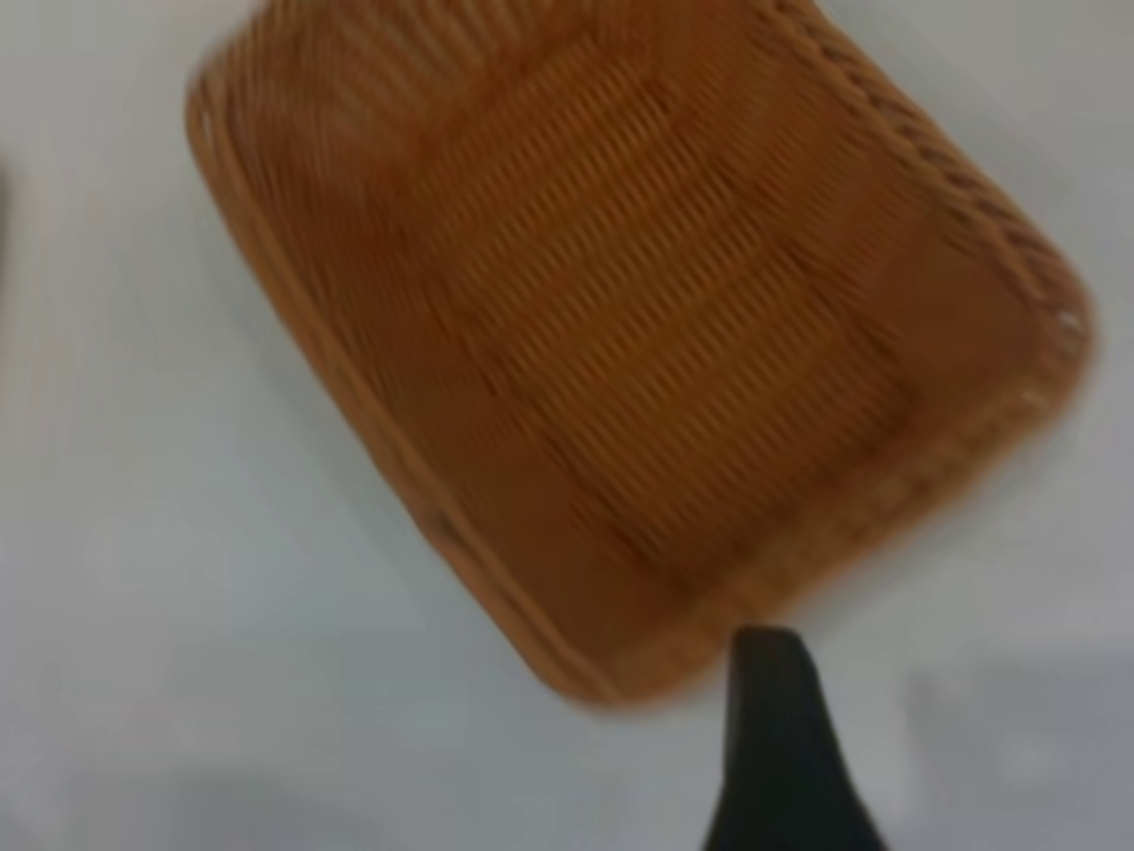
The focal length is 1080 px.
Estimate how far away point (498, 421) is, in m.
0.425
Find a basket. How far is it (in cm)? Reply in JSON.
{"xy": [638, 337], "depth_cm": 43.1}
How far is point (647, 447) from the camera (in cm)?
42.0
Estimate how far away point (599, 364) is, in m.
0.433
